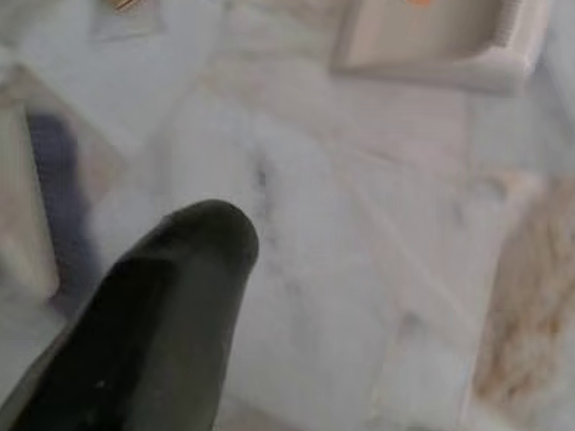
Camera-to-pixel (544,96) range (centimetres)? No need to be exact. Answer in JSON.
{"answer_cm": 67}
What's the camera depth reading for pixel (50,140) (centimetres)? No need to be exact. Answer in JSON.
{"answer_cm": 86}
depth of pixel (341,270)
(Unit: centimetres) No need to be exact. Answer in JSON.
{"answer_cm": 69}
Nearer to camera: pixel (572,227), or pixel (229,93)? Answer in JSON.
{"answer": "pixel (572,227)"}
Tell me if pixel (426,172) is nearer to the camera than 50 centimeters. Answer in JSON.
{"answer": false}
